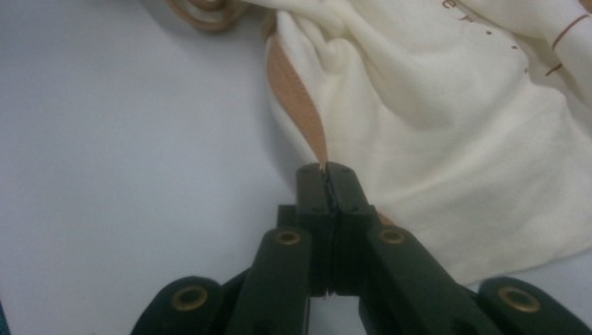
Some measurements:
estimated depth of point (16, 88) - 13.9 centimeters
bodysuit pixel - (453, 140)
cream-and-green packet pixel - No cream-and-green packet in view
